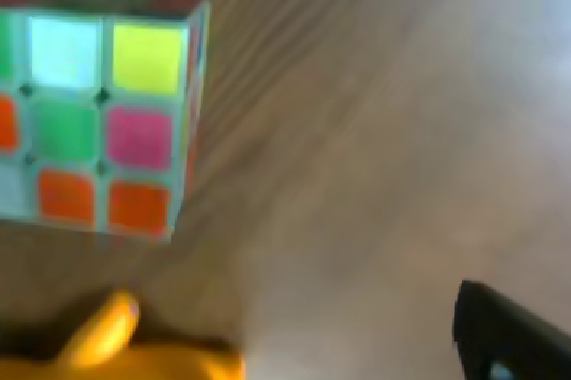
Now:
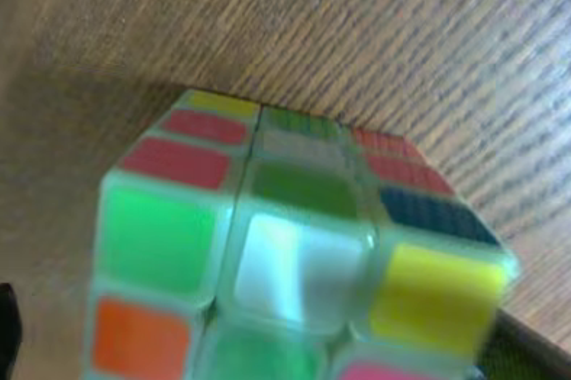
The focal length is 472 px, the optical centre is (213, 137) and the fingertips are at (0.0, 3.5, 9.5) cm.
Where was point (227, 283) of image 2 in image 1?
[28, 67]
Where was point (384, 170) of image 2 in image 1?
[152, 2]
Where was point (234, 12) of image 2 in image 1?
out of view
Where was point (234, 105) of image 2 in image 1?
out of view
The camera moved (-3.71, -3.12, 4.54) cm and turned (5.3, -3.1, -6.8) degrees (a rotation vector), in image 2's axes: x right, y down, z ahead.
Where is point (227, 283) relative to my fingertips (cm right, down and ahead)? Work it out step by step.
Match in image 1: (28, 67)
Lens distortion: small
Corrected for the turn = (28, 67) rotated by (-5.3, 3.1, 6.8) degrees = (65, 93)
Disparity in y = 93 - 283 = -190 px
Pixels from centre = 93 - 137 = -44 px
Depth = (focal length × move down - pixels from centre × move ahead) / disparity = (472 × (-3.12) - (-44) × 4.54) / (-190) = (-1472.64 - (-199.76)) / (-190) = -1272.88 / (-190) = 6.7 cm
Right of the camera = (x - centre x) × depth / focal length = (227 - 213) × 6.7 / 472 = 0.2 cm
Down from the camera = (y - centre y) × depth / focal length = (283 - 137) × 6.7 / 472 = 2.1 cm
From the fingertips = (right, down, depth) - fingertips = (0.2, 2.1, 6.7) - (0.0, 3.5, 9.5) = (0.2, -1.4, -2.8) cm
Is that point where the fingertips would close? no
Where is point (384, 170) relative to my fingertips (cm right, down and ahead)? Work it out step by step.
Match in image 1: (152, 2)
Lens distortion: small
Corrected for the turn = (152, 2) rotated by (-5.3, 3.1, 6.8) degrees = (192, 44)
Disparity in x = 192 - 384 = -192 px
Pixels from centre = 192 - 213 = -21 px
Depth = (focal length × move right - pixels from centre × move ahead) / disparity = (472 × (-3.71) - (-21) × 4.54) / (-192) = (-1751.12 - (-95.34)) / (-192) = -1655.78 / (-192) = 8.6 cm
Right of the camera = (x - centre x) × depth / focal length = (384 - 213) × 8.6 / 472 = 3.1 cm
Down from the camera = (y - centre y) × depth / focal length = (170 - 137) × 8.6 / 472 = 0.6 cm
From the fingertips = (right, down, depth) - fingertips = (3.1, 0.6, 8.6) - (0.0, 3.5, 9.5) = (3.1, -2.9, -0.9) cm
Is that point where the fingertips would close? no
